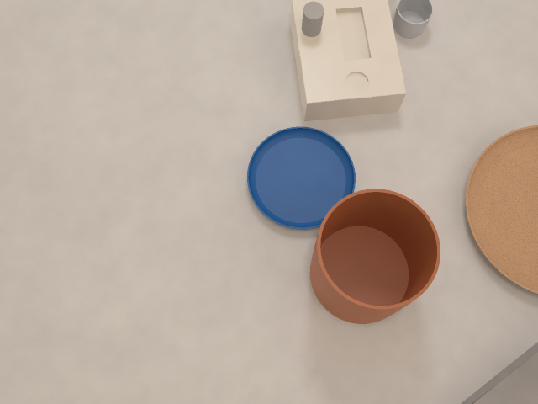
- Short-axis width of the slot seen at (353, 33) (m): 0.04 metres
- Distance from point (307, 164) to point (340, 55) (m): 0.16 metres
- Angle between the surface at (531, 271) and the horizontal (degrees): 1 deg
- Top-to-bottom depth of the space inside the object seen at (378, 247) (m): 0.14 metres
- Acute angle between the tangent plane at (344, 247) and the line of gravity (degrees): 90 deg
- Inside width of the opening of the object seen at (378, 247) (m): 0.13 metres
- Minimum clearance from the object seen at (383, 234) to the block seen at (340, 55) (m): 0.16 metres
